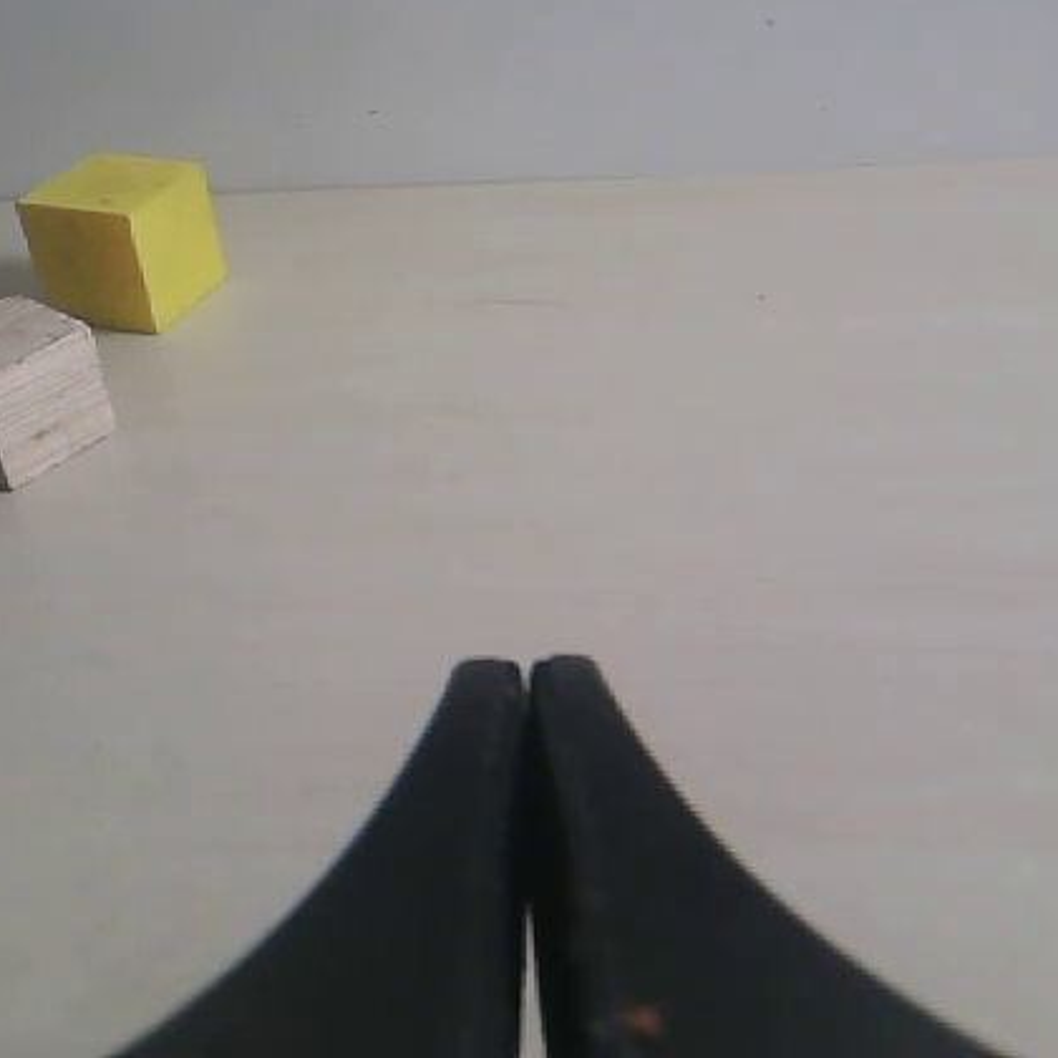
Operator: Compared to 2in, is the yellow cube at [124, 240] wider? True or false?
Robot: true
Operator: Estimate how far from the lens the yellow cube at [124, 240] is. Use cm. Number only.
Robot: 54.5
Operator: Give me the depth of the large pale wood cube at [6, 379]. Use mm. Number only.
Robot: 456
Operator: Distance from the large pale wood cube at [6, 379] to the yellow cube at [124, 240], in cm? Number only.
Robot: 11.0
